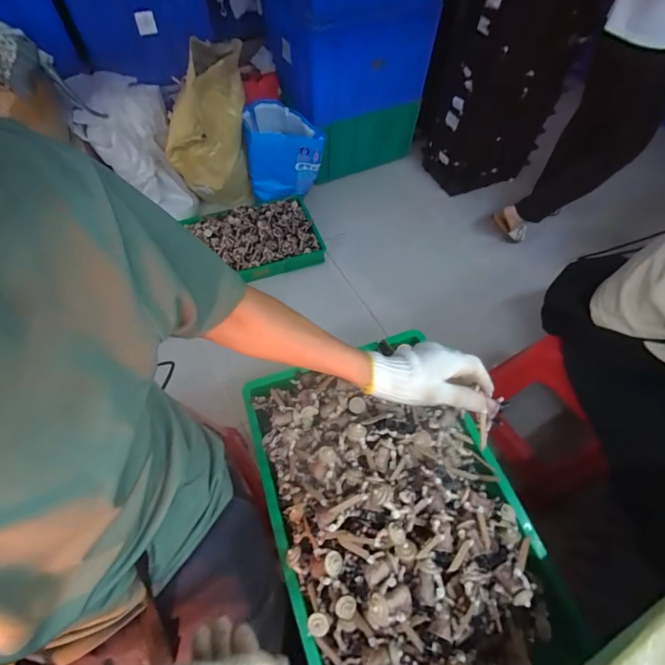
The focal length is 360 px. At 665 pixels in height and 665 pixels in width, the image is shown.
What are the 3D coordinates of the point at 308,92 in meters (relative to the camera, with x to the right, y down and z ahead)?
(-0.099, -0.977, 1.487)

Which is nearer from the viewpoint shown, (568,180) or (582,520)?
(582,520)

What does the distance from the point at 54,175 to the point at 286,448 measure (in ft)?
1.514

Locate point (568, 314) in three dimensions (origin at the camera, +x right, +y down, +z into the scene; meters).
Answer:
(0.481, -0.037, 0.744)

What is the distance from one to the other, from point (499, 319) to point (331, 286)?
0.649 m

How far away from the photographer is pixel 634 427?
2.323 ft

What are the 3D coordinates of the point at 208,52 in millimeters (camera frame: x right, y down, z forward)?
(-409, -921, 1198)

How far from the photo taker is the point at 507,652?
0.454m

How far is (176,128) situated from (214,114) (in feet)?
0.455

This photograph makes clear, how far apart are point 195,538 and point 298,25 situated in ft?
5.307

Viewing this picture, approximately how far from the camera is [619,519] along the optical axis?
86.4 cm

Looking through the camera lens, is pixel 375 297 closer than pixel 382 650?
No

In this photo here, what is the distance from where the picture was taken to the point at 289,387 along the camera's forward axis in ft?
2.186

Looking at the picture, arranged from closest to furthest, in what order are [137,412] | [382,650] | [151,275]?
1. [151,275]
2. [137,412]
3. [382,650]

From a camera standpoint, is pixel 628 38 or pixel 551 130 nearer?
pixel 628 38

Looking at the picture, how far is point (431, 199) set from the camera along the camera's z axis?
1.666 metres

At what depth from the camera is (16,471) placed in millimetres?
216

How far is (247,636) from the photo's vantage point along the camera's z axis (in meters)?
0.370

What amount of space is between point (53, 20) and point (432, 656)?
1813 millimetres

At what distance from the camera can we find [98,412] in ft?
0.879

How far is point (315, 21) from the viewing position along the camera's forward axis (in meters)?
1.282

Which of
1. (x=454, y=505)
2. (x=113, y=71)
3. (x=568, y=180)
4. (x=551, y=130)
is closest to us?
(x=454, y=505)

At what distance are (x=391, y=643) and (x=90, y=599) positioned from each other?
0.345 meters
